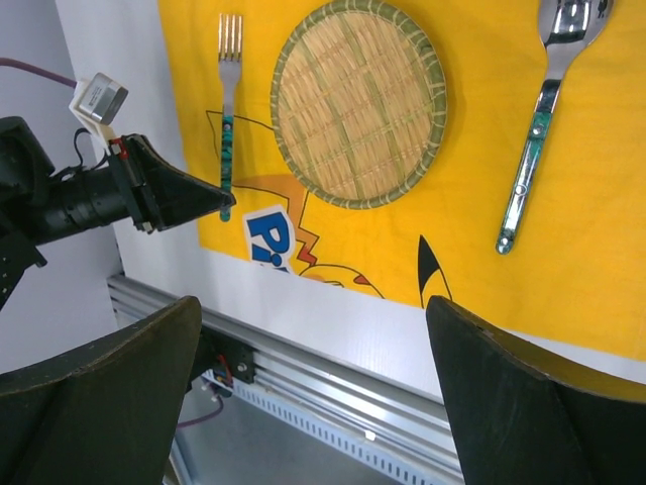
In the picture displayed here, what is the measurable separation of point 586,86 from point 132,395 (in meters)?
0.318

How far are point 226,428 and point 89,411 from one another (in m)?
0.739

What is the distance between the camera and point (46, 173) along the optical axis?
377 millimetres

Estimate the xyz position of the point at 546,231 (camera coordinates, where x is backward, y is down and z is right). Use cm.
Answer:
(-31.2, -1.1, 17.8)

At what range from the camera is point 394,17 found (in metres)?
0.305

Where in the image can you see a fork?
(228,110)

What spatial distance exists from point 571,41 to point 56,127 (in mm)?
752

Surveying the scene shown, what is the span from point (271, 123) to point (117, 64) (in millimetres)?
289

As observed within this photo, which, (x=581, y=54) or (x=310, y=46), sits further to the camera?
(x=310, y=46)

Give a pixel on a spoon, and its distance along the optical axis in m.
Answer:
[535, 131], 0.288 m

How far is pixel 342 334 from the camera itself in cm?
48.3

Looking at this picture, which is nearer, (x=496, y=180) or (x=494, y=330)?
(x=494, y=330)

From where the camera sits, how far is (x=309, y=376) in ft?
1.781

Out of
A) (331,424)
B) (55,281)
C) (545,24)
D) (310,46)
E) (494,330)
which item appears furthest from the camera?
(55,281)

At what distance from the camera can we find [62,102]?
671 mm

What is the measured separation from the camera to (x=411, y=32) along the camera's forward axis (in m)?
0.303

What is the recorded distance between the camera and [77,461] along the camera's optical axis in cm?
7.3

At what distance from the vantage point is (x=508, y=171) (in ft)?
1.026

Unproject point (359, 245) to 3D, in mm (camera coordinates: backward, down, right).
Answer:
(-419, -1, 39)
